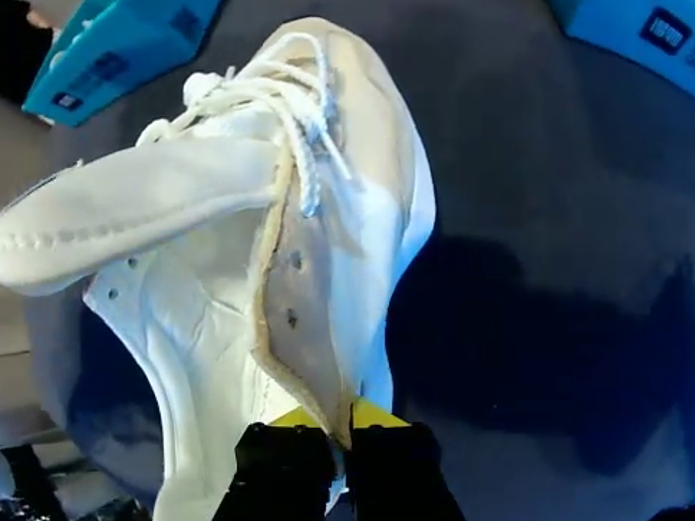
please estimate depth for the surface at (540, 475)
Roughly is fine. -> about 0.16 m
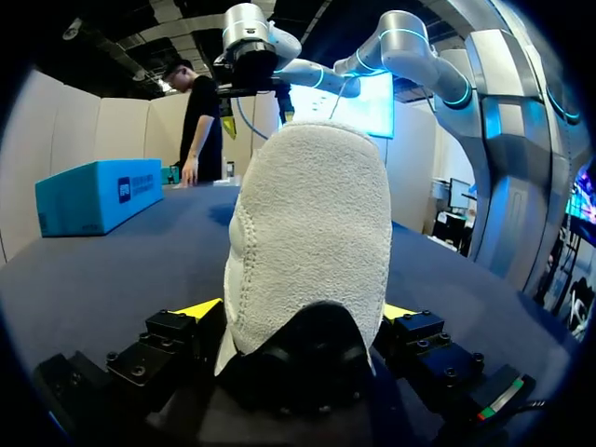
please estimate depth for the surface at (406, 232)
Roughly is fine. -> about 0.38 m
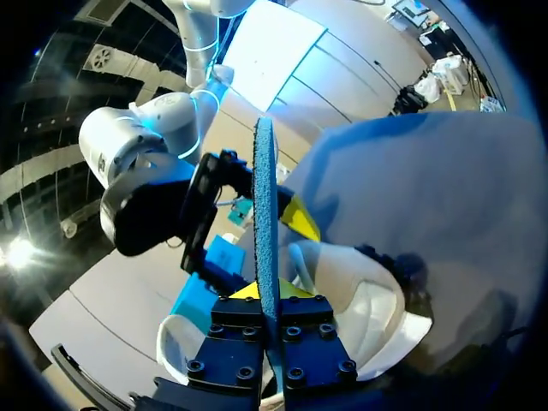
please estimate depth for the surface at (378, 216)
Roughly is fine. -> about 0.22 m
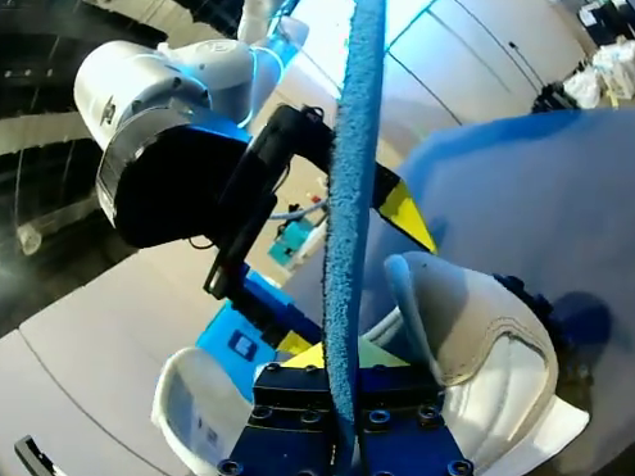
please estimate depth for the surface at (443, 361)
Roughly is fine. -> about 0.08 m
